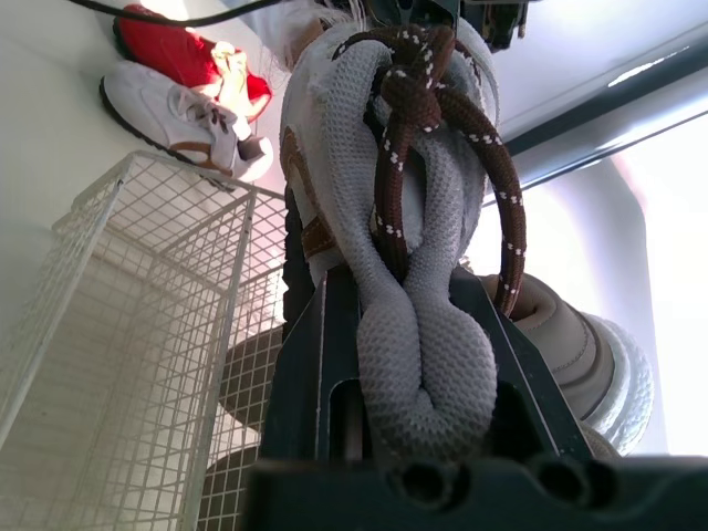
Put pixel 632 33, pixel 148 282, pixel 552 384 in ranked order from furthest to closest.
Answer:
pixel 632 33
pixel 148 282
pixel 552 384

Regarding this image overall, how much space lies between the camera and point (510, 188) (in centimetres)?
7.0

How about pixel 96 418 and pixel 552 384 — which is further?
pixel 96 418

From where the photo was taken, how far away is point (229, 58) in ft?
1.437

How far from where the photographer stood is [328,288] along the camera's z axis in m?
0.070

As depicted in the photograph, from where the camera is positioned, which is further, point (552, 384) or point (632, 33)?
point (632, 33)

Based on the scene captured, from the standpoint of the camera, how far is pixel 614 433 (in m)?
0.178

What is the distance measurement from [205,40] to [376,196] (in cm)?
45.9

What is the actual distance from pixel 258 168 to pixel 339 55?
0.371m

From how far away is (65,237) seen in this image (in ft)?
0.949

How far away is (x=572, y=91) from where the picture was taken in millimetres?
1033

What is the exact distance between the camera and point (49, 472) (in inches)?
9.73

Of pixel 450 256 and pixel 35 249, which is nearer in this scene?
pixel 450 256

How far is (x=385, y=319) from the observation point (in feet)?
0.202

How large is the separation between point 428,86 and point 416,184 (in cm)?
1.6

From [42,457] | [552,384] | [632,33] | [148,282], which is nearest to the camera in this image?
[552,384]

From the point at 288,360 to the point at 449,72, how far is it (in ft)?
0.183

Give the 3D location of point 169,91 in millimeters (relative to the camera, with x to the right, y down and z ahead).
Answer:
(-167, -155, 383)

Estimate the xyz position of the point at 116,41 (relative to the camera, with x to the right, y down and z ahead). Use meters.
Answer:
(-0.229, -0.213, 0.407)

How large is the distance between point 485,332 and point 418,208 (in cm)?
2.3

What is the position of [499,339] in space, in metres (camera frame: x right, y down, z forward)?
(0.022, 0.012, 0.064)

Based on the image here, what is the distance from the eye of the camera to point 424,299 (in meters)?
0.065

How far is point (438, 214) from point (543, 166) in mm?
1170
